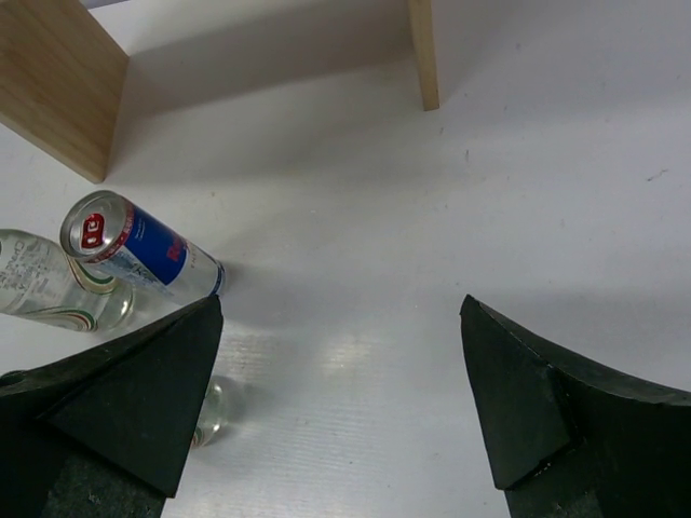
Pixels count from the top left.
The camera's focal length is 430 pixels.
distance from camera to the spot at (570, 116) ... 37.2 centimetres
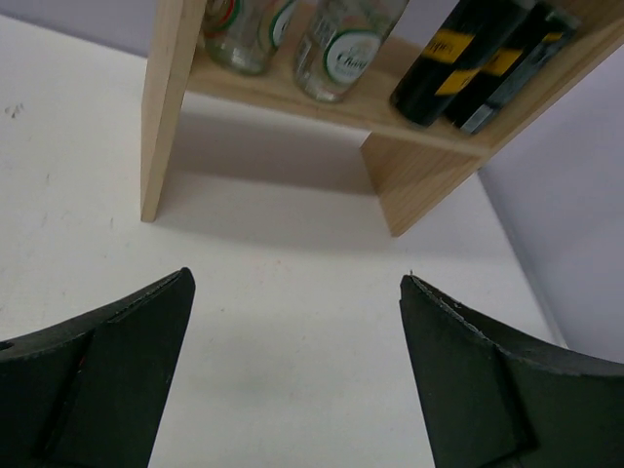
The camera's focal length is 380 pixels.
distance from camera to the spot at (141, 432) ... 10.7 centimetres
